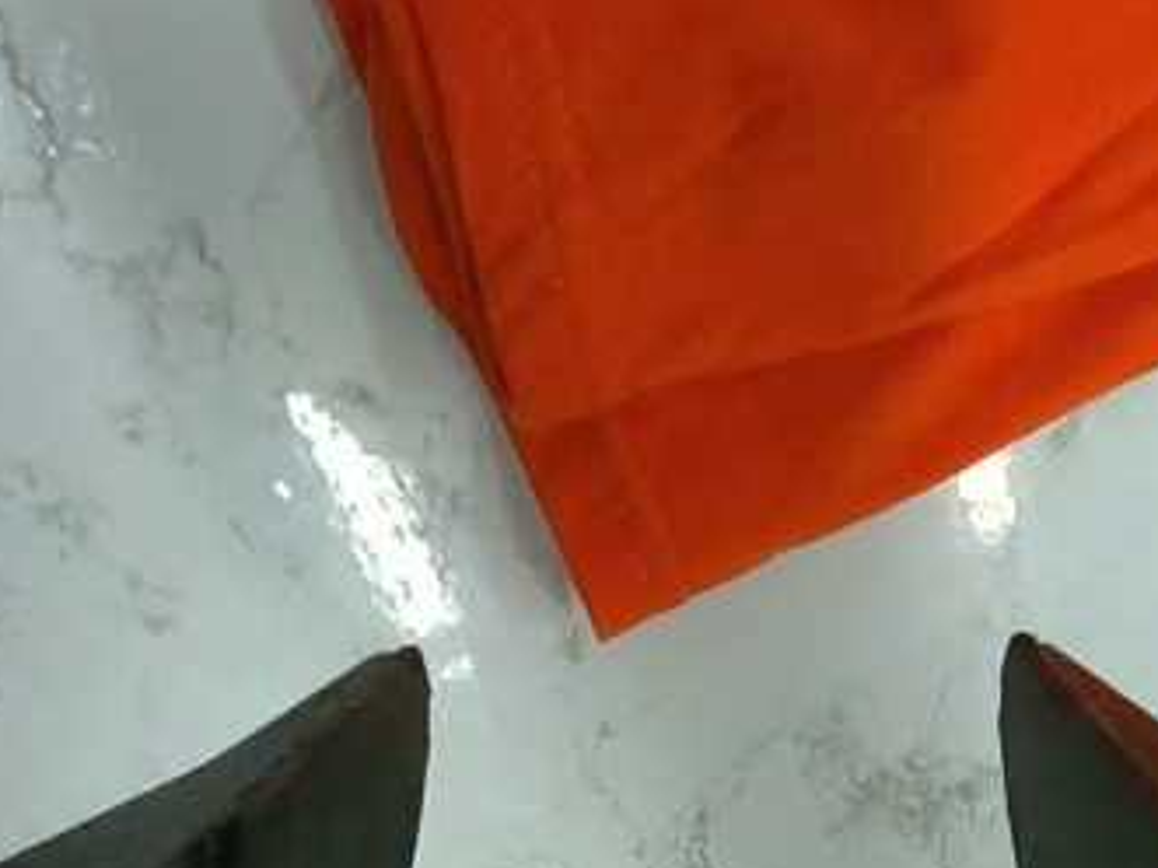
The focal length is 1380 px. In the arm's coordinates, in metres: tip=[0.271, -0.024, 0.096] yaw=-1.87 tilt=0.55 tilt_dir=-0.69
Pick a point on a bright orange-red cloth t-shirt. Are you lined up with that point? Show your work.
Bright orange-red cloth t-shirt: pixel (879, 50)
Spot straight below the gripper: (600, 441)
Gap right in the image ≈ 0.041 m
Gap up in the image ≈ 0.060 m
Image right, in the arm's axes = (cos(yaw), sin(yaw)) = (cos(-1.87), sin(-1.87)) = (-0.295, -0.956)
Image up, in the arm's axes = (-sin(yaw), cos(yaw)) = (0.956, -0.295)
Move = gap right × image right + gap up × image up = 0.041 × (-0.295, -0.956) + 0.060 × (0.956, -0.295) = (0.045, -0.057) m
Target = tip + move = (0.271, -0.024) + (0.045, -0.057) = (0.316, -0.081) m
Length of the move = √(0.045² + (-0.057)²) = 0.073 m
Lined up (within 0.02 m)? 0.073 ≥ 0.02, so no
